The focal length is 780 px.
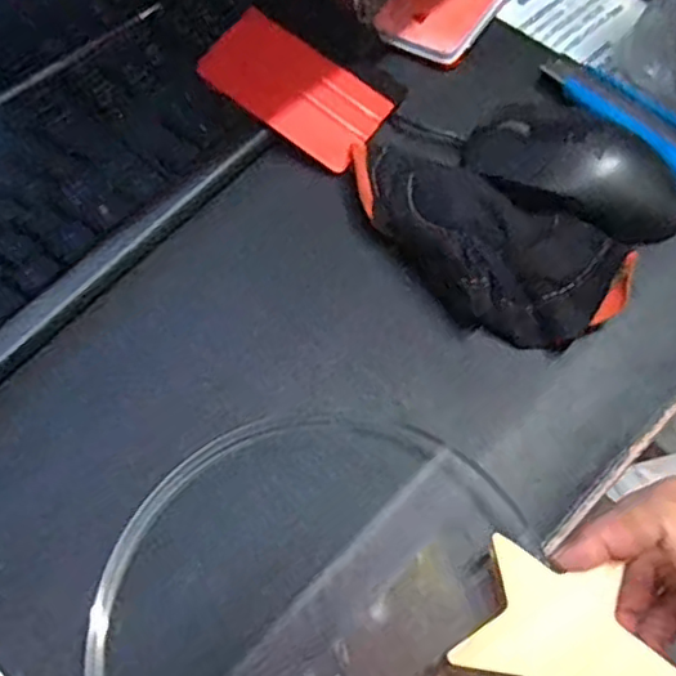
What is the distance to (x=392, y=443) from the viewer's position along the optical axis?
13.89 inches

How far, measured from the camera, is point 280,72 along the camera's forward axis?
0.43m

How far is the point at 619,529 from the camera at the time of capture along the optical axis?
0.28 meters

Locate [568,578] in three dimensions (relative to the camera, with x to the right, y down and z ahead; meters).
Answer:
(0.084, 0.088, 0.290)

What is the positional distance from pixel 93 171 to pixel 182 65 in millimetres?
86

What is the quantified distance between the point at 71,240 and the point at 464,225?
0.643 feet

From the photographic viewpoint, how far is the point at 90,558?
33.9 centimetres

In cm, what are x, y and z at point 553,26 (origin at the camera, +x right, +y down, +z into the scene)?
(13.4, -19.4, 48.4)

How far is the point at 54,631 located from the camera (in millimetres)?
323

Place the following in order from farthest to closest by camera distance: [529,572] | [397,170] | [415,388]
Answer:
[397,170], [415,388], [529,572]

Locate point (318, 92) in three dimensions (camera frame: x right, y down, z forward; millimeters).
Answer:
(-11, -138, 435)

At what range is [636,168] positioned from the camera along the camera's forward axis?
1.293ft

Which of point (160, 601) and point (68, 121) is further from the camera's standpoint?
point (68, 121)

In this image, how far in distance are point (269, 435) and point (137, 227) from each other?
0.13 meters

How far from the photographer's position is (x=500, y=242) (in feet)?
1.21

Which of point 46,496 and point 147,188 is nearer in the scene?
point 46,496

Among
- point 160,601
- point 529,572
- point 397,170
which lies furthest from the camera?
point 397,170

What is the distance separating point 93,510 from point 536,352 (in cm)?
21.6

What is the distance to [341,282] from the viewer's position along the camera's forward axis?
407mm

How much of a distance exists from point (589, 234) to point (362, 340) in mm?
120

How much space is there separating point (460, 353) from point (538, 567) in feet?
0.38

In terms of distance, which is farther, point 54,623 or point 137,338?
point 137,338

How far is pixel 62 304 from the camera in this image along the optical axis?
38.6 centimetres
